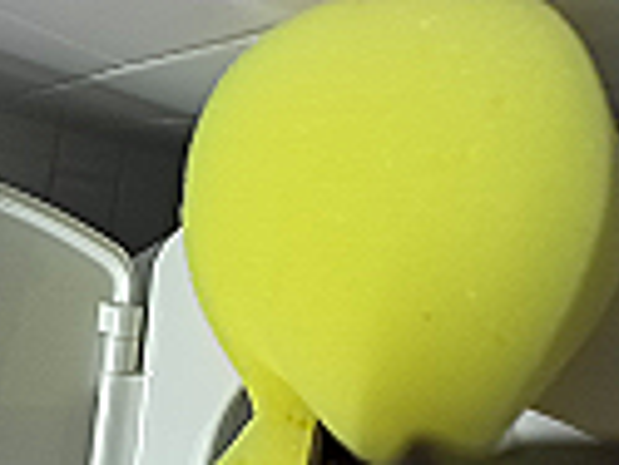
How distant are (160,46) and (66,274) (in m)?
0.155

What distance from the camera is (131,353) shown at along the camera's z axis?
0.270m

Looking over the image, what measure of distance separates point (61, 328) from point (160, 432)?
90 millimetres

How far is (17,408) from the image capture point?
0.805 feet

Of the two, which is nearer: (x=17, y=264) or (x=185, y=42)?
(x=185, y=42)

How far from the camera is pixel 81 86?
0.296 meters

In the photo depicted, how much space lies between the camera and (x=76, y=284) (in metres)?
0.268

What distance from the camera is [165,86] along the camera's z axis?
264 millimetres

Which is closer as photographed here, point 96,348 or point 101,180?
point 96,348

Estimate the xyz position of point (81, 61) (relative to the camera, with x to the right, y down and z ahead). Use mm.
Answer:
(-133, -100, 245)

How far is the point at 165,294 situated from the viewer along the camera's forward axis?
0.267 metres

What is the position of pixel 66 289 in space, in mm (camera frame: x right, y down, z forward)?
(-154, 36, 264)

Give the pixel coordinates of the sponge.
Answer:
[403,225]

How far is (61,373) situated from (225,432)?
113mm

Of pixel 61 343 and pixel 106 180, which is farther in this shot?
pixel 106 180

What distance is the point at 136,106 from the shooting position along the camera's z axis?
32.8 centimetres

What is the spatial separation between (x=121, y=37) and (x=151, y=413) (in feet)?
0.699

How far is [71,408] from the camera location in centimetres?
26.3
